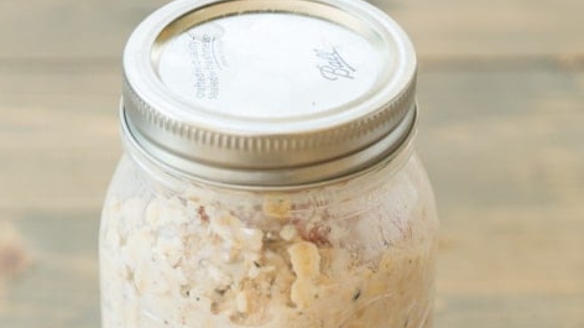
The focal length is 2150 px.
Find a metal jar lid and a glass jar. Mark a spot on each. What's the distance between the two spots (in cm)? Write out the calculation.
Metal jar lid: pixel (267, 83), depth ≈ 50.8 cm
Glass jar: pixel (264, 255), depth ≈ 50.7 cm
Offset in the image plane ≈ 4.1 cm
Depth offset = 50.8 − 50.7 = 0.1 cm
Distance = √(offset in the image plane² + depth offset²) = √(4.1² + 0.1²) = 4.1 cm
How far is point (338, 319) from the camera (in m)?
0.516
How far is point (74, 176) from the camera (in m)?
0.710
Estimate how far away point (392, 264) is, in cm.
52.1
